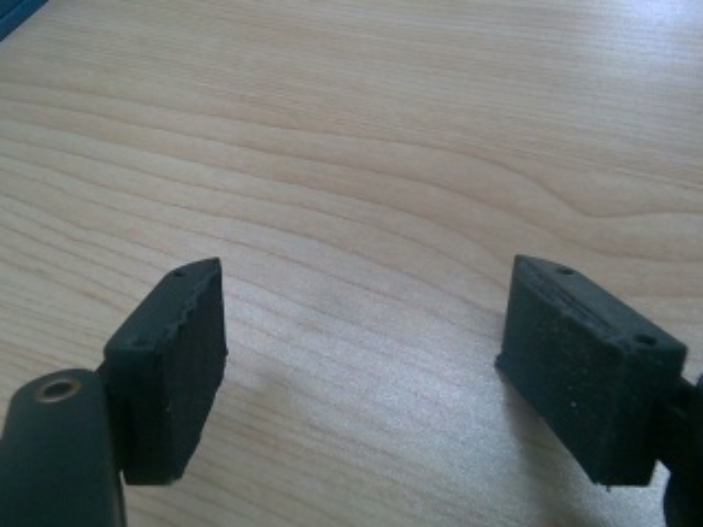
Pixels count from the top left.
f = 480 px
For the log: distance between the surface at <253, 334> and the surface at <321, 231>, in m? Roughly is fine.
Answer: 0.03
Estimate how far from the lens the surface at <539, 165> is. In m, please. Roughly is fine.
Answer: 0.14
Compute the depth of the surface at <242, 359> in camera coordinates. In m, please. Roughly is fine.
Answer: 0.12
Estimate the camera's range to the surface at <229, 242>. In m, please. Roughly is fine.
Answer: 0.14
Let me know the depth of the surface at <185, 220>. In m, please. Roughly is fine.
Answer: 0.14
